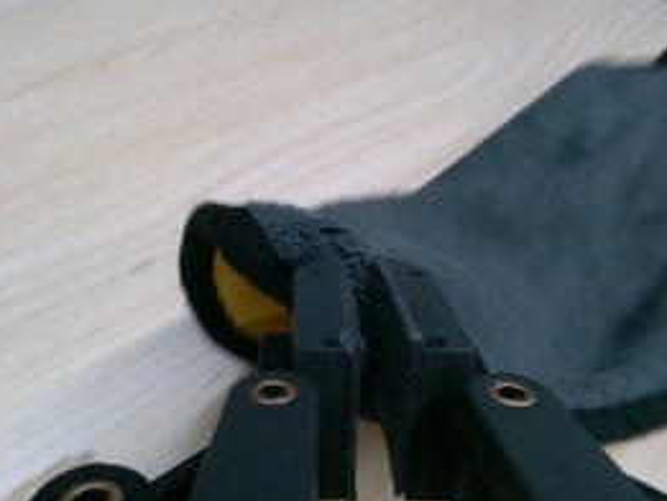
Distance of the point at (x=108, y=274) from the lens?
213mm
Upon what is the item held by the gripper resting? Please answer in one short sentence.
The cloth is resting on a light wooden surface.
How far are the point at (x=65, y=169) and the point at (x=180, y=116) from each other?
70mm
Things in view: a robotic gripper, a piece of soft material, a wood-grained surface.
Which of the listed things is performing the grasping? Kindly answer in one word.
Gripper
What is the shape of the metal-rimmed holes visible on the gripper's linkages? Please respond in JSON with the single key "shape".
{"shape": "round"}
Work out how far the point at (x=300, y=346) is from the point at (x=346, y=287).
23mm
